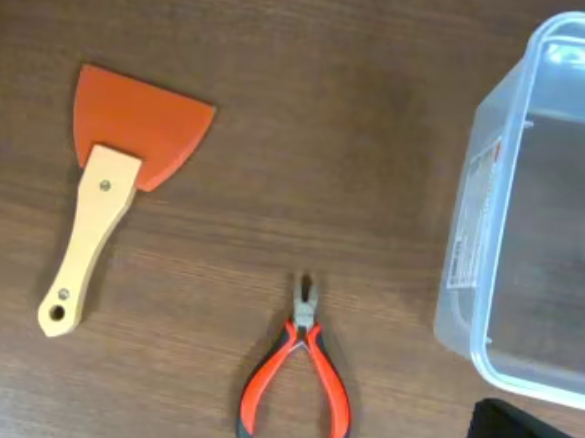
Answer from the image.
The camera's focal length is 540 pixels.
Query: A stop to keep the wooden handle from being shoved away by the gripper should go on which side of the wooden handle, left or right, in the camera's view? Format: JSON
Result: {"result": "left"}
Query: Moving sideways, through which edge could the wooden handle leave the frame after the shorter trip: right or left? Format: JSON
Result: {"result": "left"}
